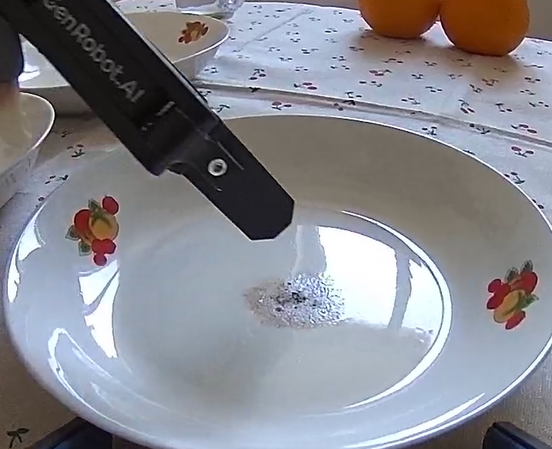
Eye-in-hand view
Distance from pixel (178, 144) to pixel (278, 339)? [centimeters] 7 cm
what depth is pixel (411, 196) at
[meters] 0.23 m
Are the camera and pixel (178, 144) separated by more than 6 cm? yes
